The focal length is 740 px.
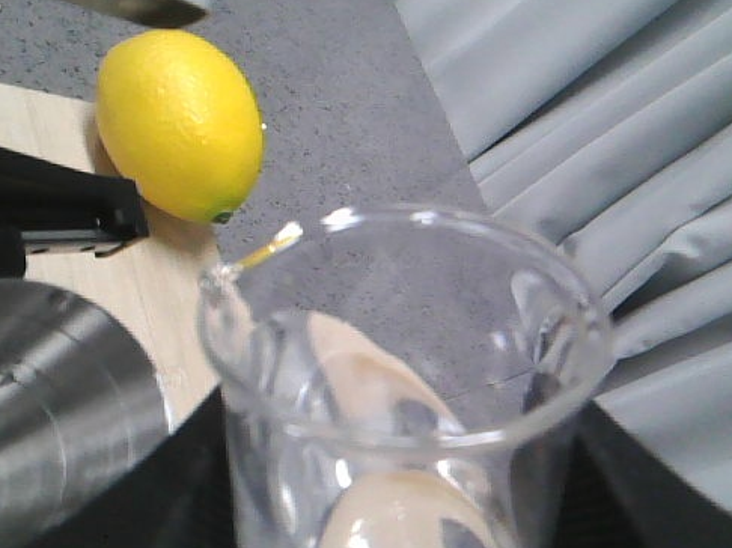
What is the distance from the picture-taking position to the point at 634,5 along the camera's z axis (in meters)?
0.573

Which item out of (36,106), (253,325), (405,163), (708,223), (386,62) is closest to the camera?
(253,325)

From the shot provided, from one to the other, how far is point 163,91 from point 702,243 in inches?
15.59

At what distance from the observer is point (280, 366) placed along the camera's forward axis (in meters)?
0.116

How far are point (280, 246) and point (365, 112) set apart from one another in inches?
18.47

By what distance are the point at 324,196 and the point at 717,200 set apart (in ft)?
0.929

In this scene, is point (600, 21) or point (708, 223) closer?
point (708, 223)

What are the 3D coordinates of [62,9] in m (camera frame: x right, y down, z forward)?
(-0.154, -0.135, 0.378)

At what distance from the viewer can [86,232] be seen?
0.203m

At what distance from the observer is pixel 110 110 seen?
0.986 ft

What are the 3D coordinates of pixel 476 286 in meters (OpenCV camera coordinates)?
(0.017, 0.002, 0.112)

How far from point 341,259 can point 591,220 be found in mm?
540

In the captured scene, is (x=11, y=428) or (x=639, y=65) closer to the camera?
(x=11, y=428)

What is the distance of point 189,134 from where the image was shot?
294 millimetres

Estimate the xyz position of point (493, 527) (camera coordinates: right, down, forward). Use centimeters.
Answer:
(1.6, 3.1, 9.2)

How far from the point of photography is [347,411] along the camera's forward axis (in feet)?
0.399

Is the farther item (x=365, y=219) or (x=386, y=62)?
(x=386, y=62)

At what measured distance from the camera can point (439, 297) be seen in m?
0.116

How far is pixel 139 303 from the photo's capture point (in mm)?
307

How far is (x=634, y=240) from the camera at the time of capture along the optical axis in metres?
0.560

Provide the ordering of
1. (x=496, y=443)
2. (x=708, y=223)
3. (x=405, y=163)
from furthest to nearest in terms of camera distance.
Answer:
(x=405, y=163) → (x=708, y=223) → (x=496, y=443)

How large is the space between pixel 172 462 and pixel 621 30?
1.942 ft

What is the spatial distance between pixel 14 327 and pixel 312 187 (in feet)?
1.145
